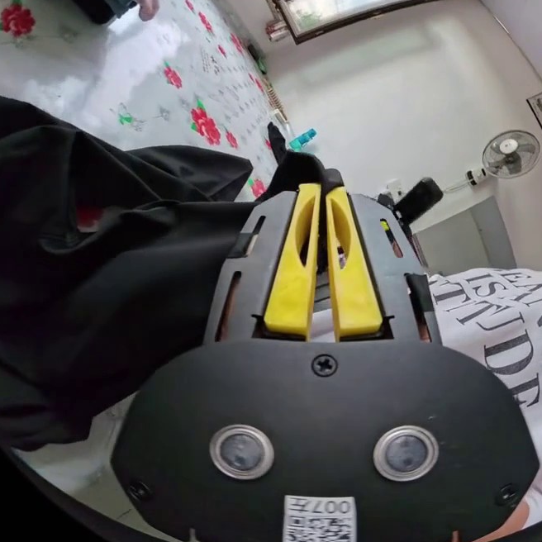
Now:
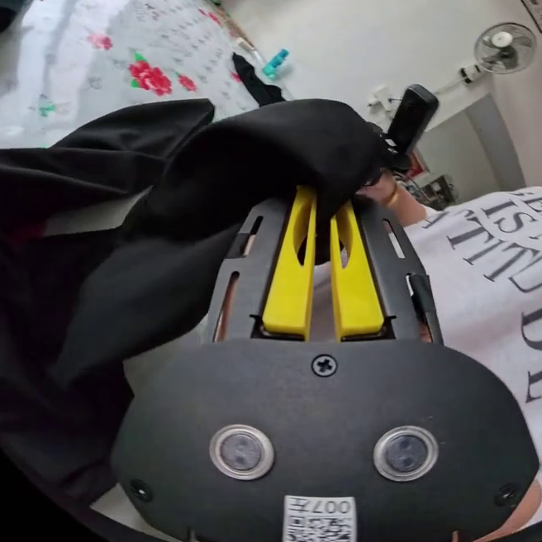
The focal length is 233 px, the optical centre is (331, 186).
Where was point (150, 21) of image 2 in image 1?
[212, 74]
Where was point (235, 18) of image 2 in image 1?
[275, 90]
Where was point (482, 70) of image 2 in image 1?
[487, 174]
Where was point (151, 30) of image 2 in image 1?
[212, 83]
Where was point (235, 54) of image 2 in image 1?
[271, 124]
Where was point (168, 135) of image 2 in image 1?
[214, 180]
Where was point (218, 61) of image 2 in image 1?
[257, 127]
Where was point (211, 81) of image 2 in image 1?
[249, 143]
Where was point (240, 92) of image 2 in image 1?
[270, 160]
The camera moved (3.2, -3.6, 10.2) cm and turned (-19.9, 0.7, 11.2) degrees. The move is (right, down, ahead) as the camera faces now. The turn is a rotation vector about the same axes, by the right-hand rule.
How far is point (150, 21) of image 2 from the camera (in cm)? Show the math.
In image 1: (212, 74)
Lens distortion: too large to triangulate
Estimated depth ≈ 62.2 cm
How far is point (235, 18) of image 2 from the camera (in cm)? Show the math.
In image 1: (275, 90)
Lens distortion: too large to triangulate
Estimated depth ≈ 173.9 cm
